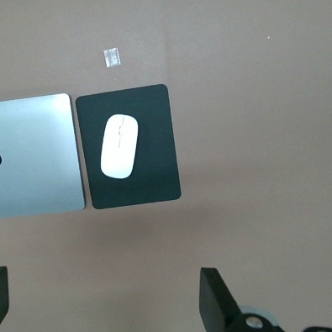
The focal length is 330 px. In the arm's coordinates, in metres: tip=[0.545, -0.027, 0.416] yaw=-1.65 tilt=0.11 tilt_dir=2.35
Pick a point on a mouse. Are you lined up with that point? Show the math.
Mouse: at (120, 146)
Where the gripper would land: (135, 148)
Error right in the image ≈ -0.026 m
Error up in the image ≈ 0.004 m
Image right, in the arm's axes = (cos(yaw), sin(yaw)) = (cos(-1.65), sin(-1.65)) = (-0.079, -0.997)
Image up, in the arm's axes = (-sin(yaw), cos(yaw)) = (0.997, -0.079)
Move = error right * image right + error up * image up = -0.026 * (-0.079, -0.997) + 0.004 * (0.997, -0.079) = (0.006, 0.026) m
Goal = tip + move = (0.545, -0.027) + (0.006, 0.026) = (0.551, -0.001) m
Length of the move = sqrt(0.006^2 + 0.026^2) = 0.027 m
Lined up (within 0.02 m)? 0.027 >= 0.02, so no
